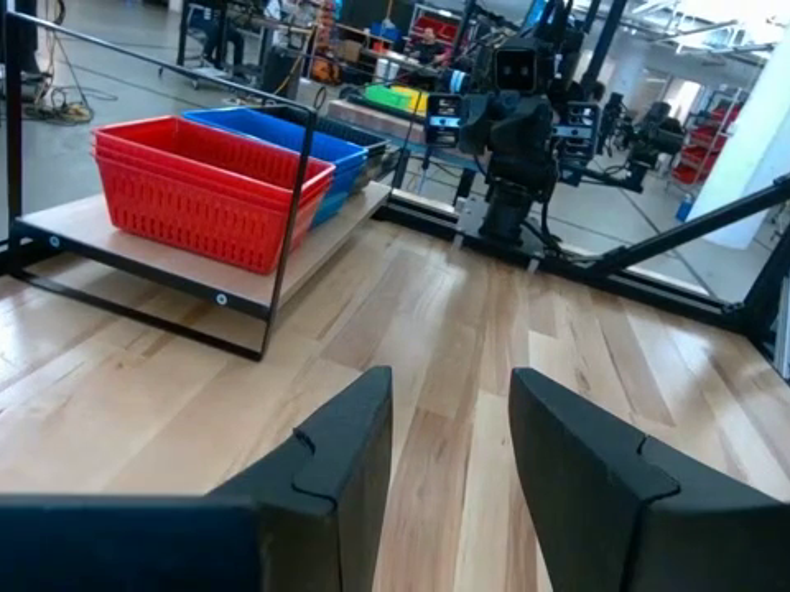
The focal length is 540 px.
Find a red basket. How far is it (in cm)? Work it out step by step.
Location: (198, 181)
Opposite edges: (97, 161), (287, 215)
Size in the image = sqrt((287 - 97)**2 + (215 - 161)**2) = 198 px
Real size ~ 14.7 cm
Depth = focal length * real size / size in the image = 540 * 14.7 / 198 = 40.1 cm
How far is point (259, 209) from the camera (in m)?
0.376
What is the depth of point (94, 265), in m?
0.445
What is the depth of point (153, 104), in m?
3.620
